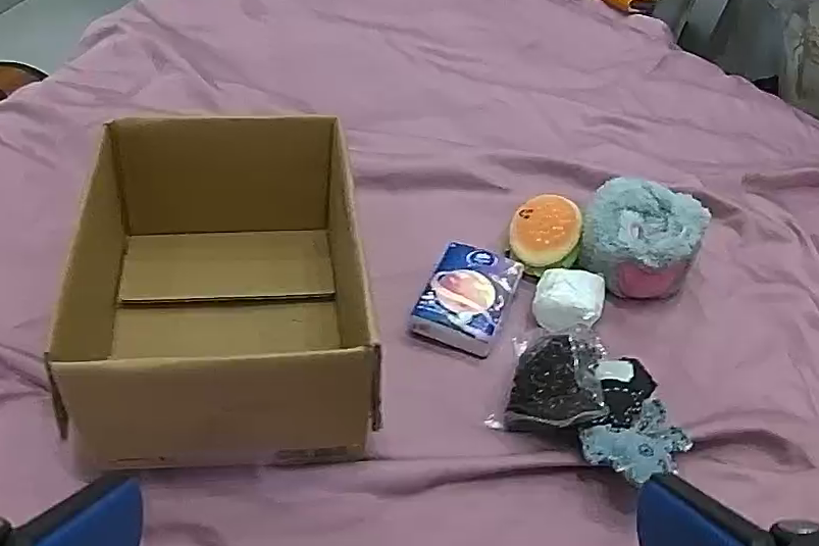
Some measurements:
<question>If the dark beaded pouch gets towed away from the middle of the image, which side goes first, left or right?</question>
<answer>Right</answer>
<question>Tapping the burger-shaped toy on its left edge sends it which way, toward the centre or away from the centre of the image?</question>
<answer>Away from the centre</answer>
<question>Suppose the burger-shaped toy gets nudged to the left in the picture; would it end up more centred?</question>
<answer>Yes</answer>
